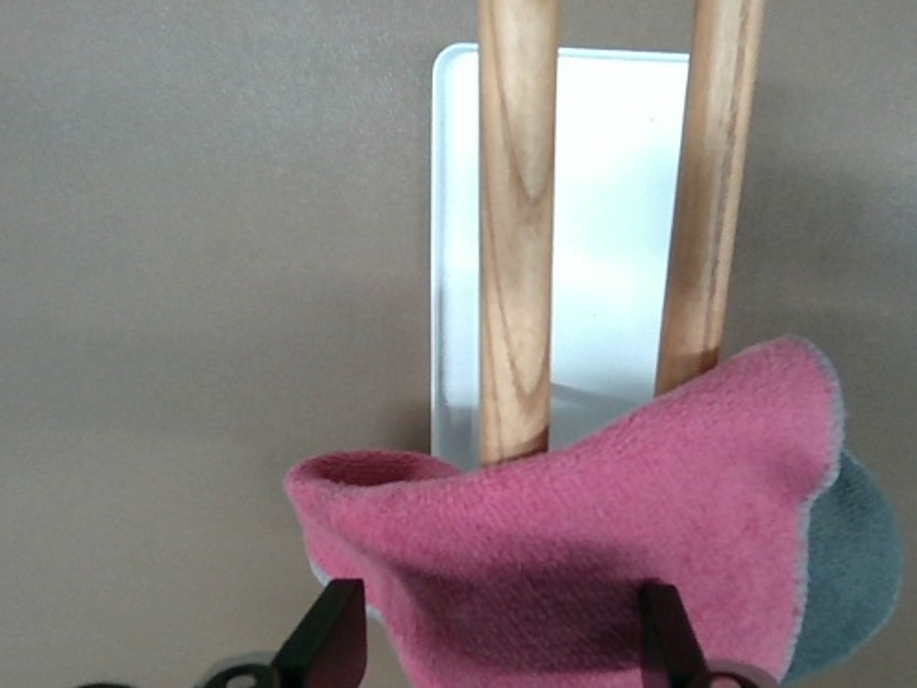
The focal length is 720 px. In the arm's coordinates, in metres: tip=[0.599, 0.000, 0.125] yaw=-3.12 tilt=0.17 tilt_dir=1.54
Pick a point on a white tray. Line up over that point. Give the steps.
White tray: at (586, 158)
Spot straight below the gripper: (502, 641)
Error right in the image ≈ 0.026 m
Error up in the image ≈ 0.109 m
Image right, in the arm's axes = (cos(yaw), sin(yaw)) = (cos(-3.12), sin(-3.12)) = (-1.000, -0.022)
Image up, in the arm's axes = (-sin(yaw), cos(yaw)) = (0.022, -1.000)
Move = error right × image right + error up × image up = 0.026 × (-1.000, -0.022) + 0.109 × (0.022, -1.000) = (-0.024, -0.110) m
Target = tip + move = (0.599, 0.000) + (-0.024, -0.110) = (0.575, -0.110) m
Distance to move = √((-0.024)² + (-0.110)²) = 0.113 m
Lined up before moving (within 0.02 m)? 0.113 ≥ 0.02, so no
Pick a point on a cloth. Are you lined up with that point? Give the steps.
Cloth: at (579, 566)
Spot straight below the gripper: (502, 641)
Error right in the image ≈ 0.019 m
Error up in the image ≈ 0.025 m
Image right, in the arm's axes = (cos(yaw), sin(yaw)) = (cos(-3.12), sin(-3.12)) = (-1.000, -0.022)
Image up, in the arm's axes = (-sin(yaw), cos(yaw)) = (0.022, -1.000)
Move = error right × image right + error up × image up = 0.019 × (-1.000, -0.022) + 0.025 × (0.022, -1.000) = (-0.018, -0.025) m
Target = tip + move = (0.599, 0.000) + (-0.018, -0.025) = (0.581, -0.025) m
Distance to move = √((-0.018)² + (-0.025)²) = 0.031 m
Lined up (within 0.02 m)? 0.031 ≥ 0.02, so no
